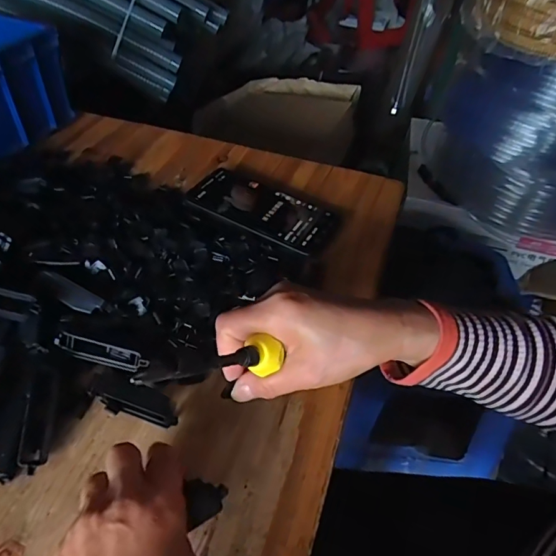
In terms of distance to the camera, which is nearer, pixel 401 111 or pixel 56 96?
pixel 56 96

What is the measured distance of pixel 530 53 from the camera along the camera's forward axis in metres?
0.700

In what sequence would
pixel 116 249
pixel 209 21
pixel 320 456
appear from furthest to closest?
pixel 209 21 > pixel 116 249 > pixel 320 456

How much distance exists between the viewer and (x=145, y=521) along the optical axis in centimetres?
22.0

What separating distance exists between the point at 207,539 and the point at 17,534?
4.72 inches

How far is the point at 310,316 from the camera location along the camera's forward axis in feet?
0.910

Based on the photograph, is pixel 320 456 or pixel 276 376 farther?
pixel 320 456

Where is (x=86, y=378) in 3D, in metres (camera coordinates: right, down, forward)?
(-0.148, 0.077, 0.341)

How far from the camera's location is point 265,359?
277 millimetres

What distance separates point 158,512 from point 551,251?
0.952 metres

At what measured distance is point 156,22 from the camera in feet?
2.573

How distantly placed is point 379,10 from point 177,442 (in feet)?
8.195

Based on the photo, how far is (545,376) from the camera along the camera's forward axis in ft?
1.051

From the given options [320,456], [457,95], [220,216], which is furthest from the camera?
[457,95]

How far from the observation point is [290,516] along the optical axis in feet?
0.966

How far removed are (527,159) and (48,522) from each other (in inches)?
33.74

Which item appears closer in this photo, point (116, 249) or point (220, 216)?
point (116, 249)

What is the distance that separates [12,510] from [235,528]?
146 mm

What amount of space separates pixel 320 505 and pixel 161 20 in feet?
2.717

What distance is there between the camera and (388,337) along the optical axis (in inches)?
11.06

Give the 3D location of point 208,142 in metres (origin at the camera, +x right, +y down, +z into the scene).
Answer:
(-0.096, -0.187, 0.602)

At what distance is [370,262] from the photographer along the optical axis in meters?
0.460

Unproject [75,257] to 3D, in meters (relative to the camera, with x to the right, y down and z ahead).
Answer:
(-0.183, -0.019, 0.393)
